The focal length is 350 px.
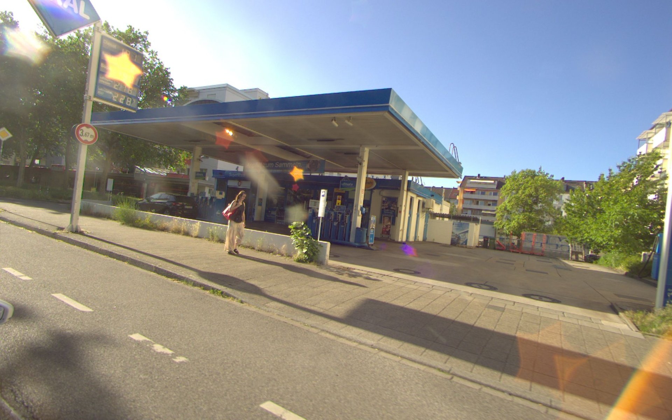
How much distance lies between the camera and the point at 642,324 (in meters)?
6.46

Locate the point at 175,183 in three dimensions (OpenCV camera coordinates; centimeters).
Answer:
(-2353, -505, 5023)

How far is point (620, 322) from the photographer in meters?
6.61

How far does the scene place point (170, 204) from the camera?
1843cm

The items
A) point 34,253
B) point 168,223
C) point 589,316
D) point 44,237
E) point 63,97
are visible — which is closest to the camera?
point 589,316

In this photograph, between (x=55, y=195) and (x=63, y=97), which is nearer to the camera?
(x=63, y=97)

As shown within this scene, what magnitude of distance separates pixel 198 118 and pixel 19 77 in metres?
25.7

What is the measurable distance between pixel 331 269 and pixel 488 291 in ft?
12.7

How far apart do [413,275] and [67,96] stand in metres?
32.6

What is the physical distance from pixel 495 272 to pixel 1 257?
13230 mm

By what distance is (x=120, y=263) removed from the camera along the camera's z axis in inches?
298

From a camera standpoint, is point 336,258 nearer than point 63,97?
Yes

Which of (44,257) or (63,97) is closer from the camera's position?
(44,257)

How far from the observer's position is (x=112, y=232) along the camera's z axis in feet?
37.7

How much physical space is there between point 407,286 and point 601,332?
359 centimetres

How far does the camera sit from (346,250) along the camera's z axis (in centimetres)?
1383

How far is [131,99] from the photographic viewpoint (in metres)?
11.4

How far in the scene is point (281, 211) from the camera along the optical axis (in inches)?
1057

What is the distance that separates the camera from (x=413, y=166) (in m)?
20.0

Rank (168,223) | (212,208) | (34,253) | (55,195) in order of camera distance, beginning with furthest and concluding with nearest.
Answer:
(55,195) > (212,208) > (168,223) > (34,253)

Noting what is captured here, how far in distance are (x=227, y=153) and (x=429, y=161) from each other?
13902 millimetres

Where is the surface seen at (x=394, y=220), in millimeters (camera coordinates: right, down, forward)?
(3771, 79, 22637)

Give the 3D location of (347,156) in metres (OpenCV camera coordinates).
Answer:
(0.54, -3.44, 19.67)
